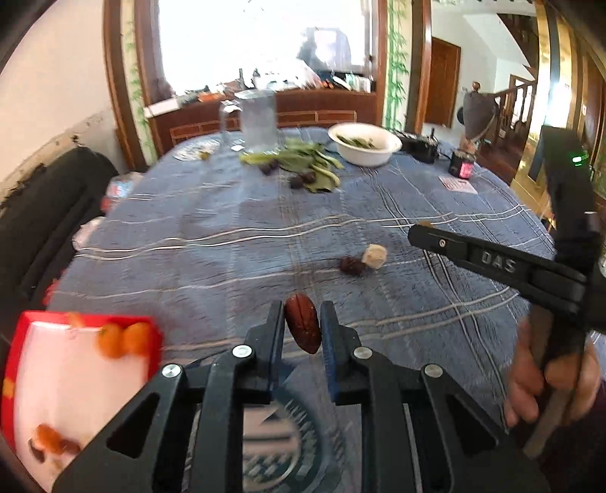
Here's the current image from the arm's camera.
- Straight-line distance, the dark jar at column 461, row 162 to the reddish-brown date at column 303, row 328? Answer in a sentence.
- A string stretched from the dark jar at column 461, row 162 to the reddish-brown date at column 303, row 328 would measure 0.516 m.
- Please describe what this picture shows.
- A black gripper holds a reddish-brown oval item above a table covered with a striped blue-grey cloth, while a hand grips a black device at the right and a bright window stands in the background.
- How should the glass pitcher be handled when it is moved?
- The pitcher should be held firmly by its handle, kept upright, and set down gently, as glass may break.
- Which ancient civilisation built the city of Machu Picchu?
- The Inca civilisation
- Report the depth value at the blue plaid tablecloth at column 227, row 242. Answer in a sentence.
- The distance from the camera to the blue plaid tablecloth at column 227, row 242 comes out to 0.277 m.
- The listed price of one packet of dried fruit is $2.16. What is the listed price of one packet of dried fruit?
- The listed price of one packet is $2.16.
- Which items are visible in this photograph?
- The photograph shows a reddish-brown oval item between black gripper jaws, a glass pitcher, a white bowl, green leaves, a red-rimmed tray with orange items, and a table with a blue-grey cloth.
